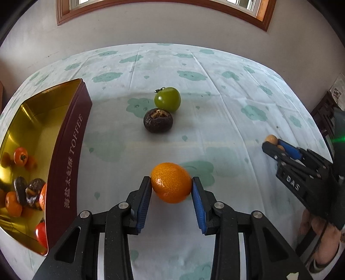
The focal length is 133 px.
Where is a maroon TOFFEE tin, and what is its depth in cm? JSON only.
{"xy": [71, 163], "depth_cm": 11.5}
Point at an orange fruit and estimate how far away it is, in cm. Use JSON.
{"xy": [171, 183], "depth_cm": 10.5}
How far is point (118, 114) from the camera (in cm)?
17.6
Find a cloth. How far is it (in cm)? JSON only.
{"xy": [226, 120], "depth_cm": 19.3}
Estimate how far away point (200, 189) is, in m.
0.093
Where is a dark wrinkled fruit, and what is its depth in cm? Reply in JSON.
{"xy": [158, 120], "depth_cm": 15.3}
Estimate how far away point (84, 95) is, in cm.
14.9
